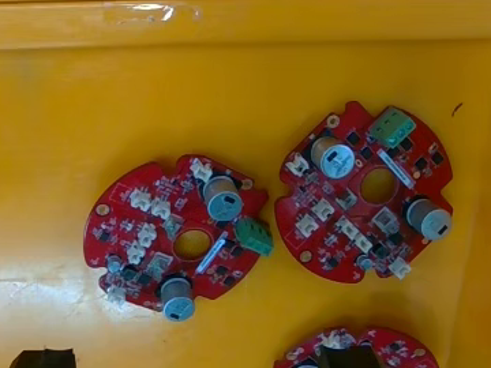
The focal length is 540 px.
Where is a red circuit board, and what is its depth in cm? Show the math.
Position in the image: (419, 162)
Edge pixels: (307, 268), (417, 119)
Size in pixels = √((417 − 307)² + (268 − 119)²) = 185 px
Actual size ≈ 9.3 cm
Distance from the camera = focal length × actual size ÷ size in pixels = 540 × 9.3 ÷ 185 = 27.1 cm
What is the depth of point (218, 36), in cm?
17.7
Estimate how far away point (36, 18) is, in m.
0.17
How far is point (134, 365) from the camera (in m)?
0.30
